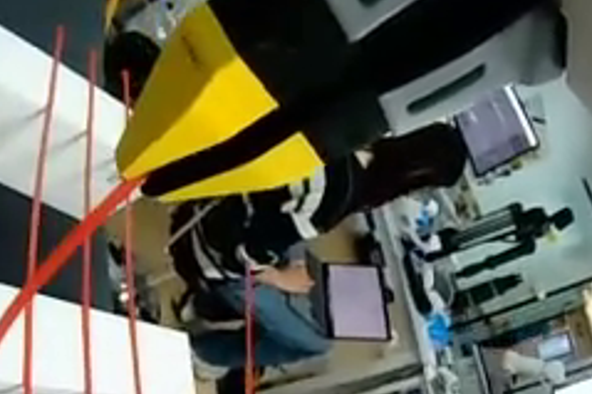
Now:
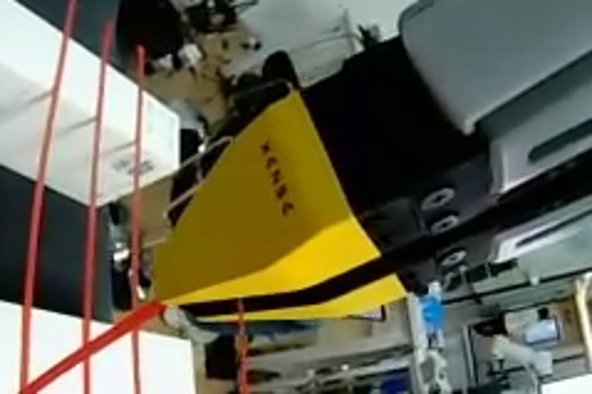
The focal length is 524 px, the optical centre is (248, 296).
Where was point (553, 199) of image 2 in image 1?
[425, 63]
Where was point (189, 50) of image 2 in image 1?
hidden
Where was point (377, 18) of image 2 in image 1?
hidden
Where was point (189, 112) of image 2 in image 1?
hidden
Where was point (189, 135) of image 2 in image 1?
hidden
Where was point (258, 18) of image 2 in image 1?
hidden
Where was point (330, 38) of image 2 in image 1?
hidden
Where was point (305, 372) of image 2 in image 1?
out of view
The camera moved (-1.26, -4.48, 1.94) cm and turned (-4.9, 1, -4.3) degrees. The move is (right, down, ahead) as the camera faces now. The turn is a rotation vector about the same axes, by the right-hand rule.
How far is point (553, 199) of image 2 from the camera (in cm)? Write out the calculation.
Match in image 1: (425, 63)
Lens distortion: too large to triangulate
Estimated depth ≈ 9.1 cm
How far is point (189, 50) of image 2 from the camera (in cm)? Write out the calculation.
Match in image 1: hidden, so can't triangulate
Estimated depth ≈ 215.1 cm
